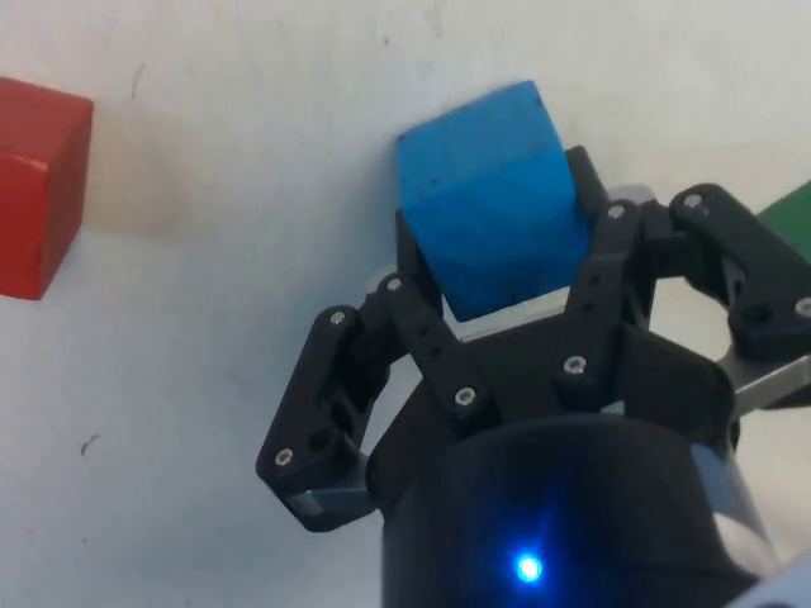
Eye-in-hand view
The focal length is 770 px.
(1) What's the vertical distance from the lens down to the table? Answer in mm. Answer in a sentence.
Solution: It's 251 mm up.
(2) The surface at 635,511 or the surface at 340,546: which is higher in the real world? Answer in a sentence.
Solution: The surface at 635,511 is higher.
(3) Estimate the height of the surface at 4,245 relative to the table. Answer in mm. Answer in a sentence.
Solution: Its height is 49 mm.
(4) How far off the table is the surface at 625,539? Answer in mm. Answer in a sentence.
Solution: It's 188 mm up.
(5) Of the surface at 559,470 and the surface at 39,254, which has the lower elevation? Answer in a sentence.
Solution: The surface at 39,254 is lower.
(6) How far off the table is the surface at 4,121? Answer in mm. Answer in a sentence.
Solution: It's 31 mm up.
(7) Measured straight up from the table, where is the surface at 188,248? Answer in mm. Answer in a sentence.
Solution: Its height is 0 mm.
